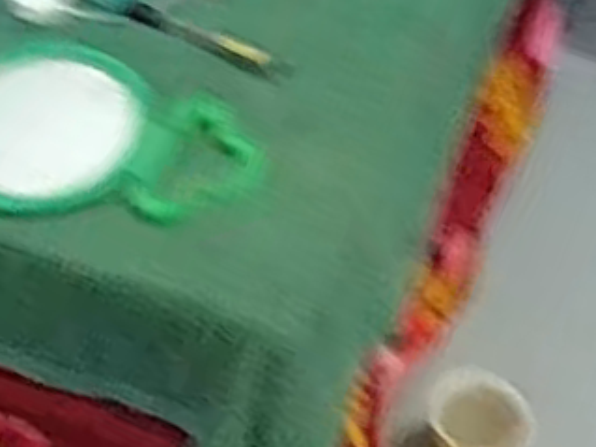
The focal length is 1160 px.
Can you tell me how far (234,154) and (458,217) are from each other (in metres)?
0.392

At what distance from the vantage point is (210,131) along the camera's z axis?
2.020ft

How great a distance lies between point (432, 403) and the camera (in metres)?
1.228

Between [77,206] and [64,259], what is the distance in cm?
2.8

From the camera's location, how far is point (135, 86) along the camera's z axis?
636mm

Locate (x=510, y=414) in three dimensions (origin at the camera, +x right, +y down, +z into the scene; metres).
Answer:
(0.216, 0.194, 1.219)

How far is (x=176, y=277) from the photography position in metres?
0.588

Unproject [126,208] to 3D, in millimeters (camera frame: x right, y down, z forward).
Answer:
(-88, -8, 593)

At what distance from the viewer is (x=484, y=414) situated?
48.00 inches

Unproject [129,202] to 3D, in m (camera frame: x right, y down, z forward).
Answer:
(-0.086, -0.010, 0.593)

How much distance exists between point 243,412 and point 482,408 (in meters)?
0.675

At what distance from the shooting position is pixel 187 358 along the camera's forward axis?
0.594 meters

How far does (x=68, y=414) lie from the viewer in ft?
2.394

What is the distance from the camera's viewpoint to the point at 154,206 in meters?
0.591

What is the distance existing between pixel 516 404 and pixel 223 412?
0.683m

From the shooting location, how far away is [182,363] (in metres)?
0.596

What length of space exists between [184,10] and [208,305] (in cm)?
19.4
